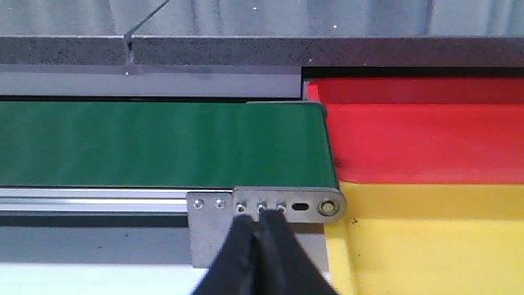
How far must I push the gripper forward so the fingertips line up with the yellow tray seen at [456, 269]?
Around 8 inches forward.
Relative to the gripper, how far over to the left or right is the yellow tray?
Approximately 6 inches right.
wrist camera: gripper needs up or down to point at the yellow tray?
The answer is down.
